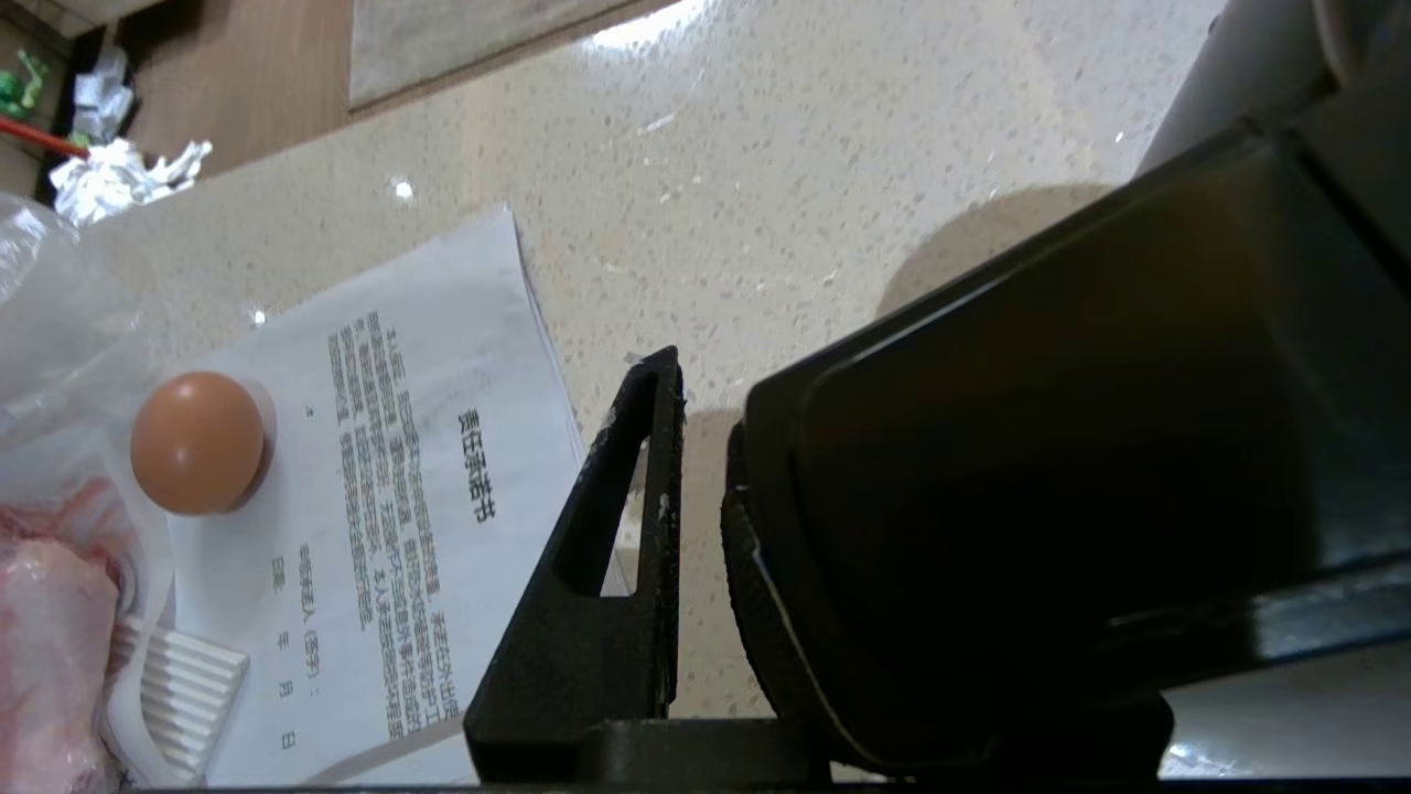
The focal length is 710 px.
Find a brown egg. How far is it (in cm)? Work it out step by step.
Location: (198, 431)
Opposite edges: (197, 372), (197, 514)
Apparent span = 514 - 372 = 142 px
True span ≈ 5.7 cm
Depth = focal length * true span / apparent span = 710 * 5.7 / 142 = 28.5 cm
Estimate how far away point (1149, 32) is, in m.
0.265
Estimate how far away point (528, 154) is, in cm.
33.1
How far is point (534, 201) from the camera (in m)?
0.320
